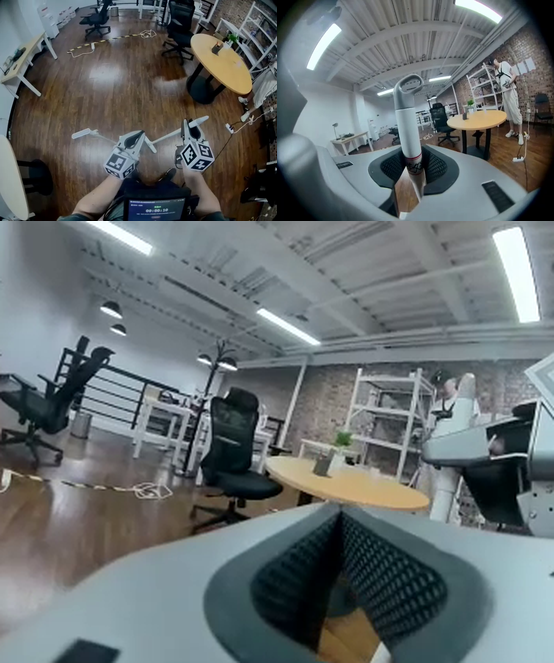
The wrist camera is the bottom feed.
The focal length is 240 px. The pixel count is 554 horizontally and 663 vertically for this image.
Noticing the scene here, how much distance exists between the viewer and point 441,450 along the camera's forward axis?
276mm

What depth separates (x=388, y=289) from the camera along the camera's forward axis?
3.58m

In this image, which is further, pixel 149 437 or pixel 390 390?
pixel 149 437

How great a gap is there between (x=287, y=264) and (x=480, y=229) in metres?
3.21

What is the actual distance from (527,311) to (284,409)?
24.619 ft

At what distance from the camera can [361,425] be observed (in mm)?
5537

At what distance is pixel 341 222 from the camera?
2424mm

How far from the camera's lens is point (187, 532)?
2760 mm

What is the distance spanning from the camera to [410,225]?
5.446 feet

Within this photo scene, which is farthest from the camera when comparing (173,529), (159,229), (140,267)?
(140,267)

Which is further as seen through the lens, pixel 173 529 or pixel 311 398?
pixel 311 398

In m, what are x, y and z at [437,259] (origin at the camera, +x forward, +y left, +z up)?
(2.004, -2.010, 2.371)

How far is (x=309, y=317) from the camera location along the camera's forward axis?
589.7 cm

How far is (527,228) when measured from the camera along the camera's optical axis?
1.03m

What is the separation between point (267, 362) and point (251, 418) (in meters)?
6.91

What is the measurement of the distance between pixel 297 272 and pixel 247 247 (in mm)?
1039

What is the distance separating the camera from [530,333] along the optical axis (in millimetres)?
2178

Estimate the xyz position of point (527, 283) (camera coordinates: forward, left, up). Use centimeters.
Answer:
(122.9, -267.0, 163.0)

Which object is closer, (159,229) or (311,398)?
(159,229)

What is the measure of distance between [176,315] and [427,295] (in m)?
8.52

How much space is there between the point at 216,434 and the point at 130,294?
8439mm

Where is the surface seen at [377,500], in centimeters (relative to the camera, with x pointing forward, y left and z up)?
(150.1, -64.3, -41.6)

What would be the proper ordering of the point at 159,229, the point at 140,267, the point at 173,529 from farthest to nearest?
1. the point at 140,267
2. the point at 159,229
3. the point at 173,529
